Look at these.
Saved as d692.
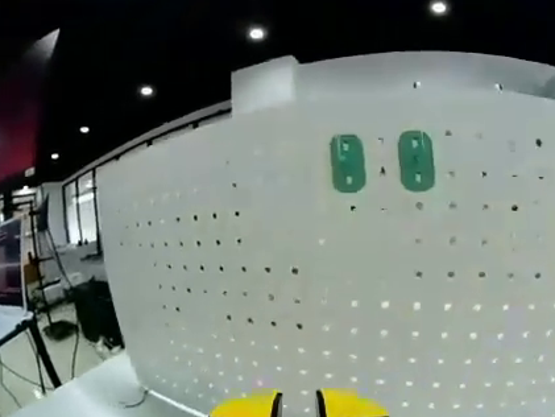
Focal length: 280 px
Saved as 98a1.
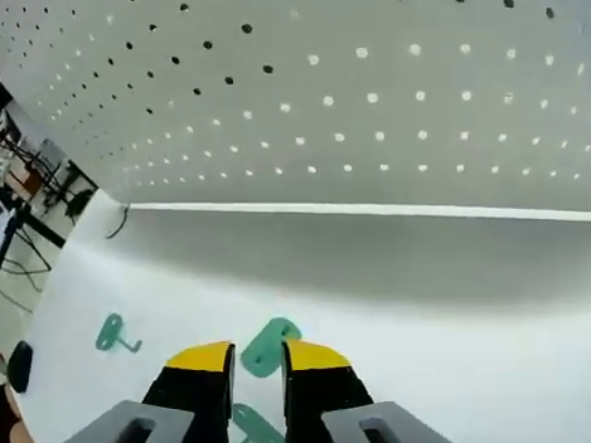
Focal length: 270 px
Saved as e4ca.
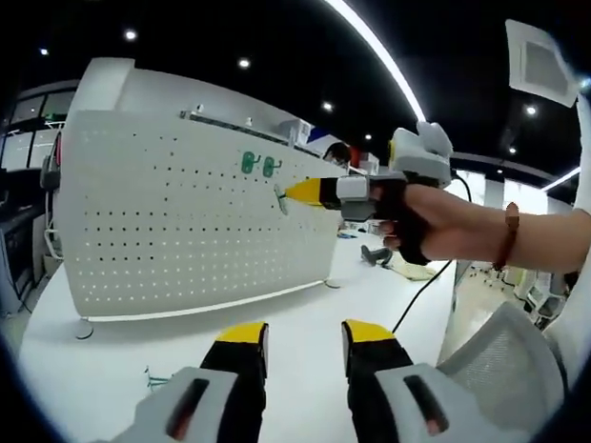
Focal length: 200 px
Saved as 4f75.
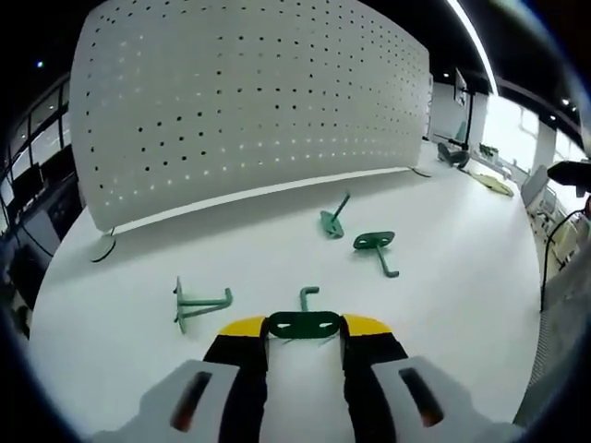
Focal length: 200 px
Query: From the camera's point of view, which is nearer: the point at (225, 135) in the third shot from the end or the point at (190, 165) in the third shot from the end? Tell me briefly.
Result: Going with the point at (225, 135) in the third shot from the end.
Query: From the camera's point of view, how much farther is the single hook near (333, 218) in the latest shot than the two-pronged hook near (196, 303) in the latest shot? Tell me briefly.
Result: 95 millimeters.
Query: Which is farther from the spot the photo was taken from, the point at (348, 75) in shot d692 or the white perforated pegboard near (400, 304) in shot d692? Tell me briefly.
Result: The point at (348, 75) in shot d692 is the more distant one.
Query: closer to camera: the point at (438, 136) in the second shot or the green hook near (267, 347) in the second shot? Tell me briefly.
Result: Should be the point at (438, 136) in the second shot.
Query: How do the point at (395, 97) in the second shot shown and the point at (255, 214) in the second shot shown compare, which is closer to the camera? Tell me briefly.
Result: the point at (395, 97) in the second shot shown
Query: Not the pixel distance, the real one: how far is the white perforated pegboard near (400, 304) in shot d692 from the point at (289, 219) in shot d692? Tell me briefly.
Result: Around 112 millimeters.
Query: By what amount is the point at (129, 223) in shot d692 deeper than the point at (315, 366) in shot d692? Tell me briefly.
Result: Something like 103 millimeters.
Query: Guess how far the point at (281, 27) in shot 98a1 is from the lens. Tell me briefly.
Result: Depth: 101 millimeters.
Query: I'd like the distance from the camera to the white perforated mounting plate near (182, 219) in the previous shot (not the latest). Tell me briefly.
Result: I'd say 318 millimeters.
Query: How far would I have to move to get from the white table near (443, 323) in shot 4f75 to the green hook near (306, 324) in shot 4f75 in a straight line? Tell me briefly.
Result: It's about 114 millimeters.
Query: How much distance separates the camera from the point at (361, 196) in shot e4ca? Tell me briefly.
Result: About 177 millimeters from the camera.
